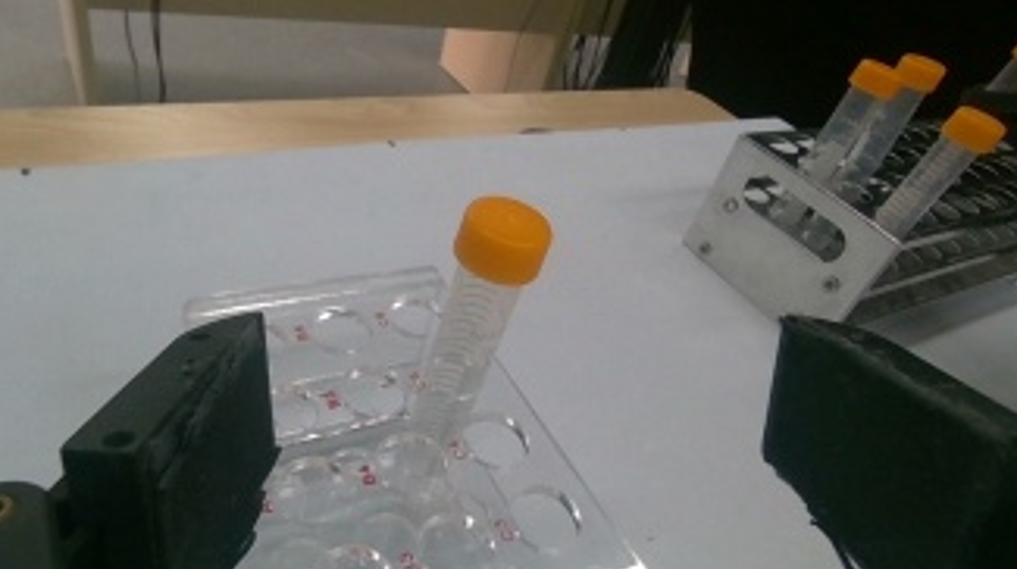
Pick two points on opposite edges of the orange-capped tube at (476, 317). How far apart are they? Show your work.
True span ≈ 6.2 cm
Edge pixels: (436, 440), (515, 202)
Span in pixels = √((515 − 436)² + (440 − 202)²) = 251 px
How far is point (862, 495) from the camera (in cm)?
8.2
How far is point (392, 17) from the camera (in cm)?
156.2
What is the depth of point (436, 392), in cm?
18.0
